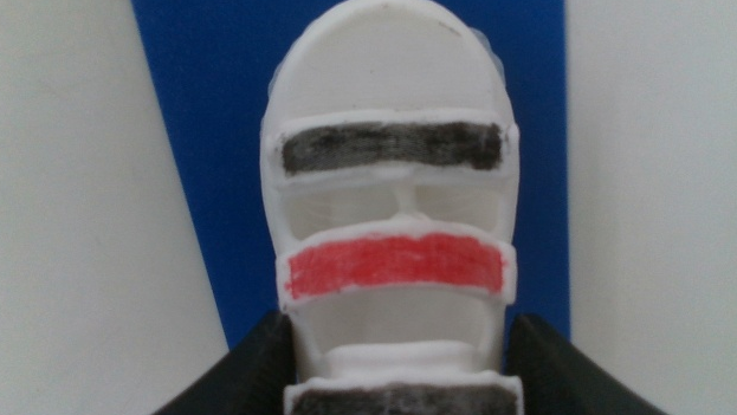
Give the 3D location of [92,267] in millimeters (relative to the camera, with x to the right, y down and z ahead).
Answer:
(-81, 18, 159)

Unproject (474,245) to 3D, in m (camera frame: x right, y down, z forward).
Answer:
(0.019, 0.007, 0.098)

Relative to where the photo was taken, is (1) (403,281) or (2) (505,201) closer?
(1) (403,281)

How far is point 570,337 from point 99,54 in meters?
0.166

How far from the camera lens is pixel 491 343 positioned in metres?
0.100

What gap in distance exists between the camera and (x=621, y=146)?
158mm

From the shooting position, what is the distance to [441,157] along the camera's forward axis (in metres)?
0.096

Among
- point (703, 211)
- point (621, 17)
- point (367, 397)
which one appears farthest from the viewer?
point (703, 211)

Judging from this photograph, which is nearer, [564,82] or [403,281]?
[403,281]

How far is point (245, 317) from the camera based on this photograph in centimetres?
16.7

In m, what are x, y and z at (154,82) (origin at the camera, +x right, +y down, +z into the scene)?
(-0.057, -0.033, 0.142)

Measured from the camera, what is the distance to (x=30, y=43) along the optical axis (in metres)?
0.137

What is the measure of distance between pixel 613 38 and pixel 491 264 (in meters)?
0.083

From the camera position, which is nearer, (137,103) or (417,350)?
(417,350)

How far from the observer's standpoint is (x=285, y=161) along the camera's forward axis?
0.328ft

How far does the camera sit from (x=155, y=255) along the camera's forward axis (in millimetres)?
159

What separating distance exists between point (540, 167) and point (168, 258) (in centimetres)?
11.3

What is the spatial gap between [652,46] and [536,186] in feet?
0.159

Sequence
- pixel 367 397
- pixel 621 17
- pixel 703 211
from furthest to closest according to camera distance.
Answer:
pixel 703 211, pixel 621 17, pixel 367 397

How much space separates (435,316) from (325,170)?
0.033 metres

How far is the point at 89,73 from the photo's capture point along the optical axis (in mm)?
141

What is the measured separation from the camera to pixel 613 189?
163 mm
